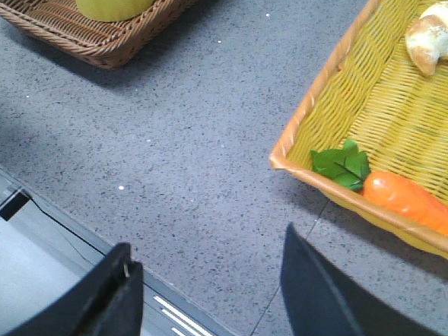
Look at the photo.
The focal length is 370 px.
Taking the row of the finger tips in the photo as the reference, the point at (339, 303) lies below it.
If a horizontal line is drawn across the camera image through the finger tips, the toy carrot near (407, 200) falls above it.
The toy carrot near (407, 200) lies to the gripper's right.
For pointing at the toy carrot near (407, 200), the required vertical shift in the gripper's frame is down.
